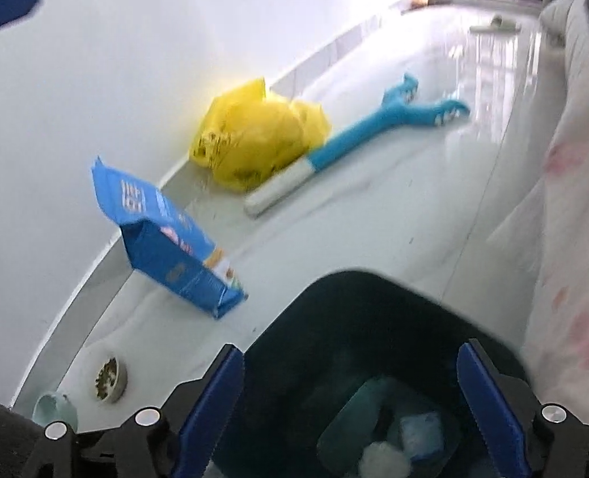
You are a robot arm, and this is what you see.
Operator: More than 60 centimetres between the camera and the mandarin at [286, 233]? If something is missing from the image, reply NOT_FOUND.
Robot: NOT_FOUND
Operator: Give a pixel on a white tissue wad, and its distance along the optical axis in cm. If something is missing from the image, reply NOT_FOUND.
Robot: [382, 462], 38.4 centimetres
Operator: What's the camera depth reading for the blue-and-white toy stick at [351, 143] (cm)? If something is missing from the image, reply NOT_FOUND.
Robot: approximately 83.9 centimetres
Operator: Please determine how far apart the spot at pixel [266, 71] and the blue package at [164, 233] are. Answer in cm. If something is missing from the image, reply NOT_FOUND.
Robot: approximately 72.5 centimetres
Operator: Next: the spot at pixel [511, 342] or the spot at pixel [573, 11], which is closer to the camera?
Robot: the spot at pixel [511, 342]
